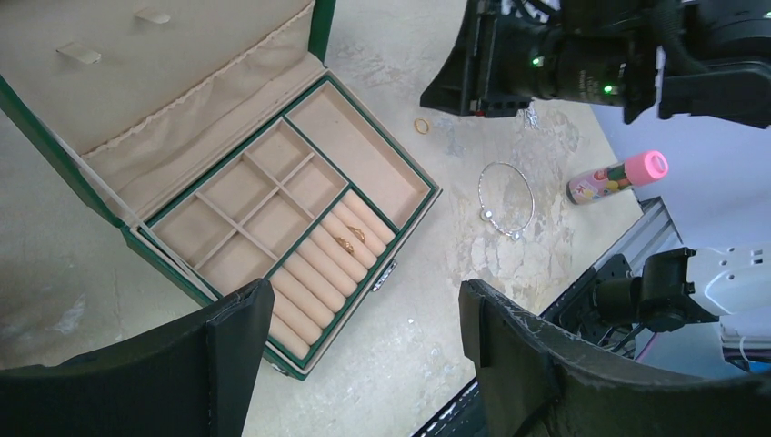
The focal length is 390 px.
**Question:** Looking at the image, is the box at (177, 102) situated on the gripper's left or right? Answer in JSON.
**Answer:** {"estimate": "left"}

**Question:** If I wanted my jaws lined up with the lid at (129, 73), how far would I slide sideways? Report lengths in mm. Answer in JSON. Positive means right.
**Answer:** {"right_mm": -135}

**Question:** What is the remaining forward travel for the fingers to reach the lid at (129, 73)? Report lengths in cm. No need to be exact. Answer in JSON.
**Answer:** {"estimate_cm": 12}

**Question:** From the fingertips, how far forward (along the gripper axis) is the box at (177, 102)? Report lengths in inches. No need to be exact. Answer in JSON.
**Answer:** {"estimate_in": 6}

